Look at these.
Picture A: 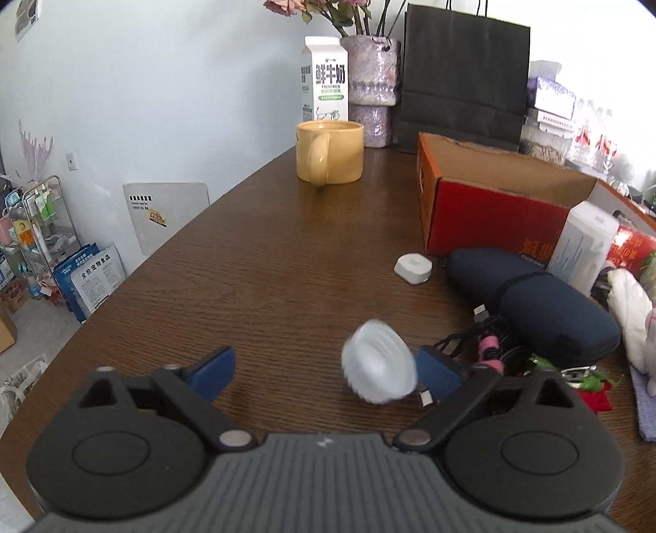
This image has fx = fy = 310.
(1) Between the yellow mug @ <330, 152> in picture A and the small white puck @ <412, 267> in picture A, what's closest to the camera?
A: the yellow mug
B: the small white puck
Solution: B
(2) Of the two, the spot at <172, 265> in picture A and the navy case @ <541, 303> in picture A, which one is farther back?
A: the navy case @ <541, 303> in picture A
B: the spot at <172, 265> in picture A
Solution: B
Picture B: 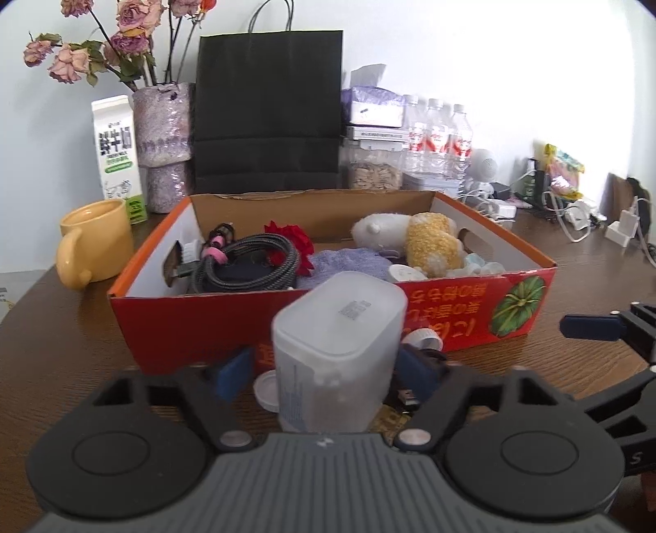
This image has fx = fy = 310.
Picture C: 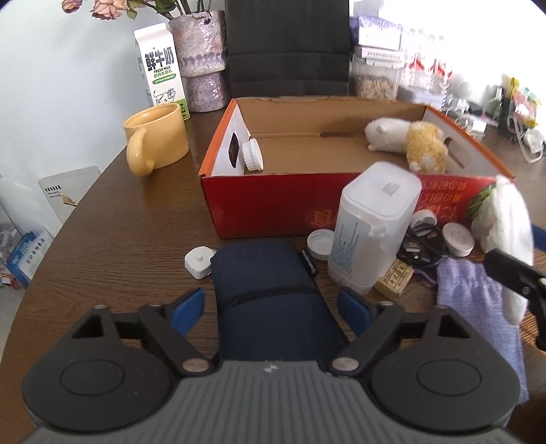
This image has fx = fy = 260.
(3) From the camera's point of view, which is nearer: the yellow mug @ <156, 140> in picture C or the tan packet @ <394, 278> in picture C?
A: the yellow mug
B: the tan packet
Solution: B
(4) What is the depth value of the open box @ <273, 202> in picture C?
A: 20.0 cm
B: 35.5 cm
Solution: A
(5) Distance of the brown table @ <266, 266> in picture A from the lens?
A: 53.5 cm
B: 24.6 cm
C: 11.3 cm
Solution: B
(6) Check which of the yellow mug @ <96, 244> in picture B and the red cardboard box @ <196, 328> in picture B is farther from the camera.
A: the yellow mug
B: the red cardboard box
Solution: A
